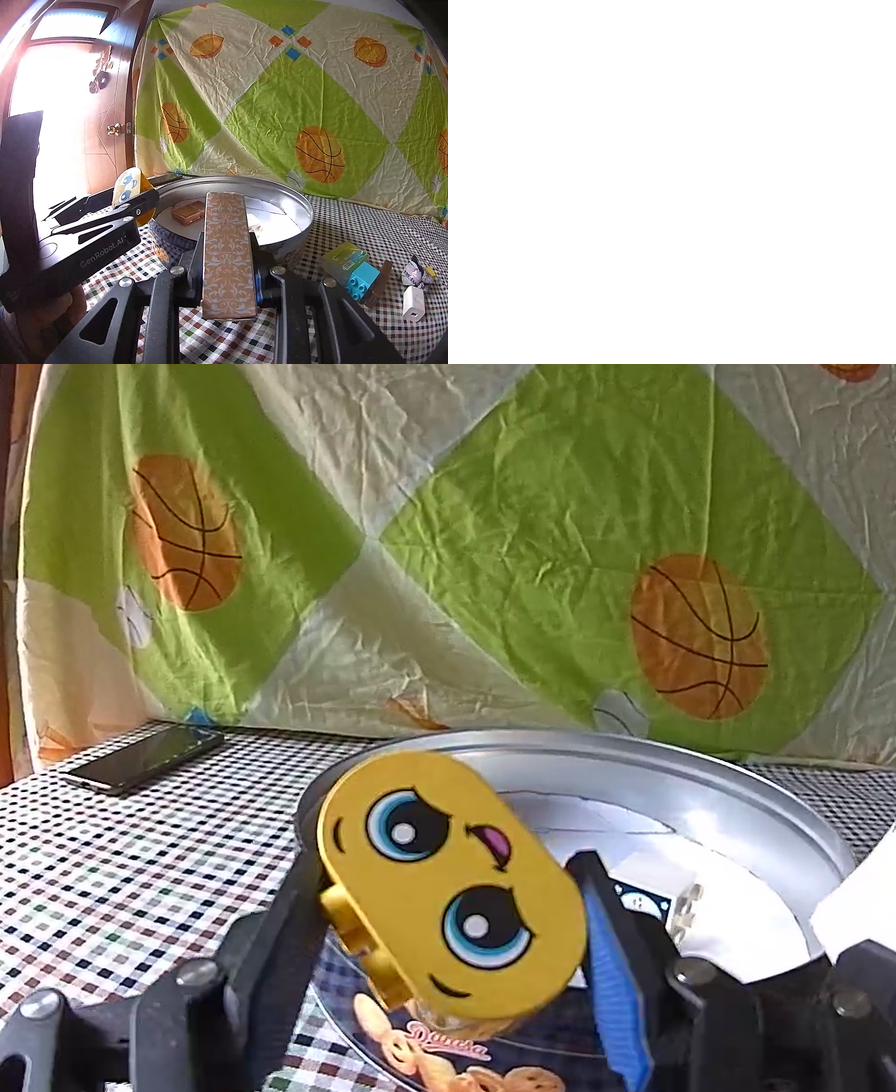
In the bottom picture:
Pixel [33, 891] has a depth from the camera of 24 cm.
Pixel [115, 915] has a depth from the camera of 24 cm.
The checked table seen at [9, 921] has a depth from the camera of 21 cm.
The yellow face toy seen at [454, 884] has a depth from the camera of 10 cm.
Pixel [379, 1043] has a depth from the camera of 17 cm.
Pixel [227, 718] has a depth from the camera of 54 cm.
